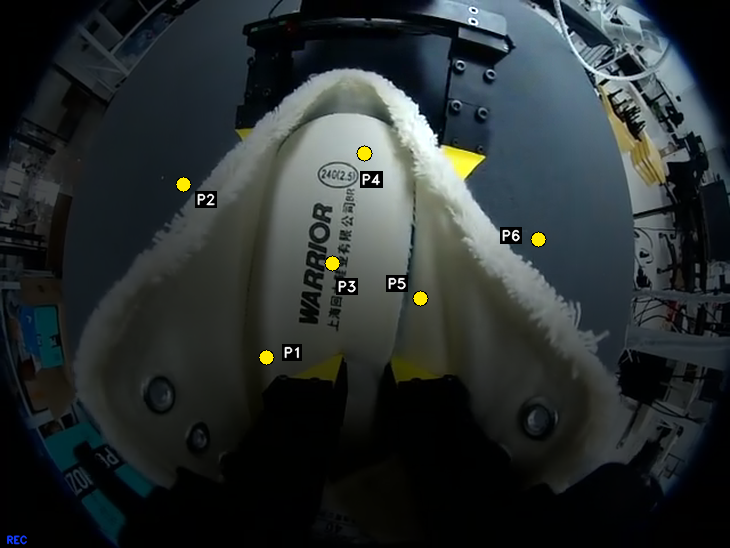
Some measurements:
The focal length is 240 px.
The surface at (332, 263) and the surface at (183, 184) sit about 12.8 cm from each other.
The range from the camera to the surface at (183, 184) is 12.1 cm.
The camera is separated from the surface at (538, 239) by 12.0 cm.
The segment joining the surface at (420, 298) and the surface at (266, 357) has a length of 6.8 cm.
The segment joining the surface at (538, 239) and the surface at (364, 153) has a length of 11.4 cm.
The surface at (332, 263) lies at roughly 9.3 cm from the camera.
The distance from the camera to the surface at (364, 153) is 9.1 cm.
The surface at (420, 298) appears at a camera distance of 9.0 cm.
